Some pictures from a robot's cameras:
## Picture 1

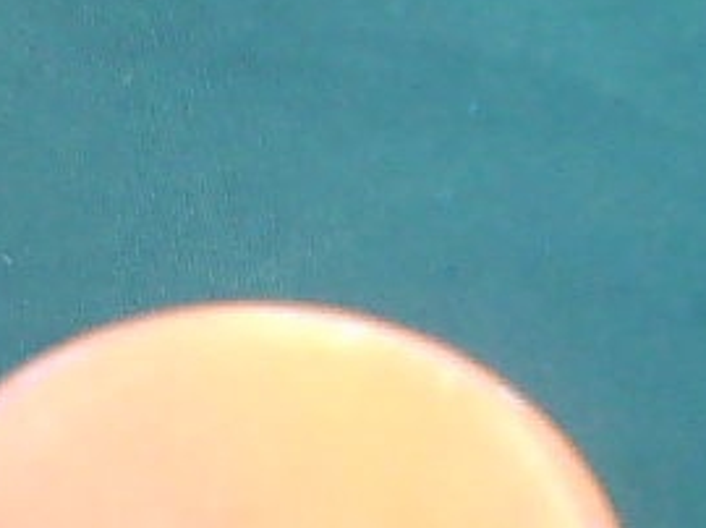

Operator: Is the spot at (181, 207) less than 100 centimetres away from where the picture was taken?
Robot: yep
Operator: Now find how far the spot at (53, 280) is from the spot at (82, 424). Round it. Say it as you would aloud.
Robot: forty-two centimetres
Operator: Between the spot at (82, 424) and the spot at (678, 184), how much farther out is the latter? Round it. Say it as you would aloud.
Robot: forty-six centimetres
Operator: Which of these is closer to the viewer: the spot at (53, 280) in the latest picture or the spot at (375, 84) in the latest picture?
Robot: the spot at (53, 280) in the latest picture
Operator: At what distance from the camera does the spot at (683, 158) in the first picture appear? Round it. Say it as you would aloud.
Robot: fifty-five centimetres
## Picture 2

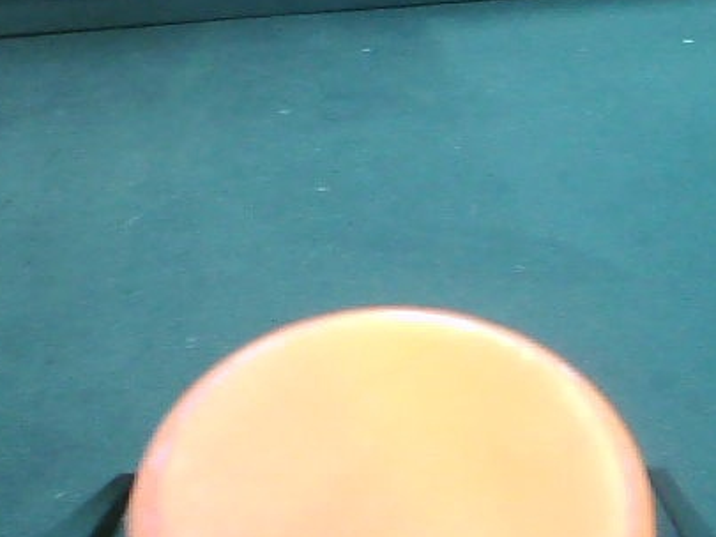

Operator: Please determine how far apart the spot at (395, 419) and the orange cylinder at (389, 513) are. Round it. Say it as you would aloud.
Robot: one centimetre
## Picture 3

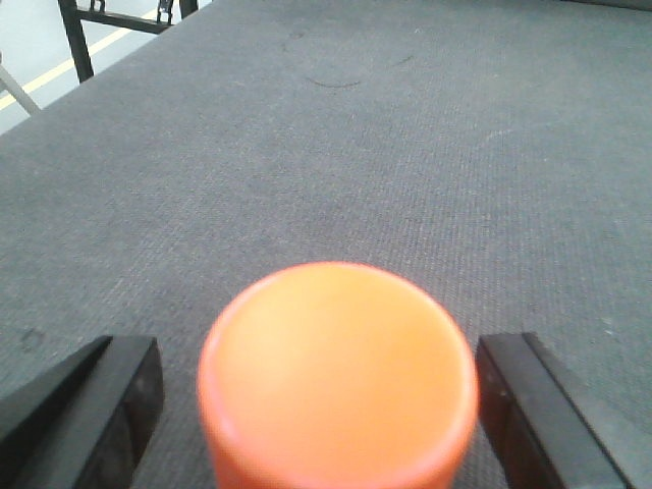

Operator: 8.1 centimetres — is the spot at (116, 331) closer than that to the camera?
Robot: nope
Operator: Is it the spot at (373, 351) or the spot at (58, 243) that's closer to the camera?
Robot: the spot at (373, 351)
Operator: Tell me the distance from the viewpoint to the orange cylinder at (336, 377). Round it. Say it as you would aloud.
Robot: eight centimetres
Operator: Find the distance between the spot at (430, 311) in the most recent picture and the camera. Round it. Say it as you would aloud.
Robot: nine centimetres
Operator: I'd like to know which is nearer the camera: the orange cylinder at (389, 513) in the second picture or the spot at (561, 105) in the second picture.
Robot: the orange cylinder at (389, 513) in the second picture
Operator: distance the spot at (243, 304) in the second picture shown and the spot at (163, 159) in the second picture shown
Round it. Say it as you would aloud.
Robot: nineteen centimetres
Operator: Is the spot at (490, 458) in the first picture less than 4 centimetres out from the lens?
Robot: nope
